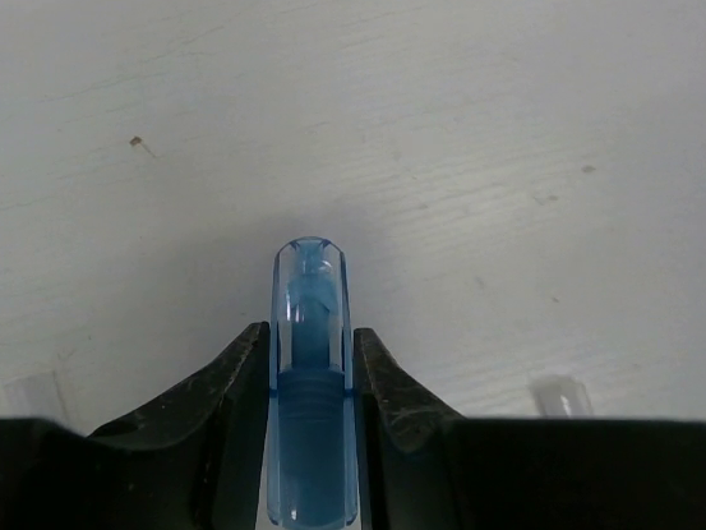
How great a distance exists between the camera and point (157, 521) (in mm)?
55

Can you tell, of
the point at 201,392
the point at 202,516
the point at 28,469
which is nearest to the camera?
the point at 28,469

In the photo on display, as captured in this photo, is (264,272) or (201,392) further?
(264,272)

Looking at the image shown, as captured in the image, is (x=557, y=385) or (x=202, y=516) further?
(x=557, y=385)

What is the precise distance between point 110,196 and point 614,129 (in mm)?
167

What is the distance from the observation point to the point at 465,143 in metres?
0.166

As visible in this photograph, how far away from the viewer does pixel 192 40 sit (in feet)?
0.536

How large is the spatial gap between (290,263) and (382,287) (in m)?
0.038

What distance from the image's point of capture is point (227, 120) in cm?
16.4

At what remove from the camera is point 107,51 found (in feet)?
0.534

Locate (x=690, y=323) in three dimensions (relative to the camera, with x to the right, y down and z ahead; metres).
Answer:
(0.112, 0.020, 0.169)

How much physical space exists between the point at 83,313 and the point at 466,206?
133 millimetres

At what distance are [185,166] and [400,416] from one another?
0.119m

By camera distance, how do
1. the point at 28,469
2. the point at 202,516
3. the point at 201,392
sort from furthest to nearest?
the point at 201,392 > the point at 202,516 > the point at 28,469

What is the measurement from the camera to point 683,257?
0.169 m

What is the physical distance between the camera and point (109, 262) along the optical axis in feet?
0.539

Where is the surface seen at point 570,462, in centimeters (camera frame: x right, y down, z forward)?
(1.4, 1.3, 3.2)

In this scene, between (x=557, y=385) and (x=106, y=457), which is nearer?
(x=106, y=457)

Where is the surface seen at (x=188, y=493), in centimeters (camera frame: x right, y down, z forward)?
(-2.0, 2.8, 5.9)

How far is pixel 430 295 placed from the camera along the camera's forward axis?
167mm

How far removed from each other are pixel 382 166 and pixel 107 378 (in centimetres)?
11.7

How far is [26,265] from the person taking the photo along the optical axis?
0.164 meters

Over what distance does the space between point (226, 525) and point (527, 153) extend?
0.141 meters
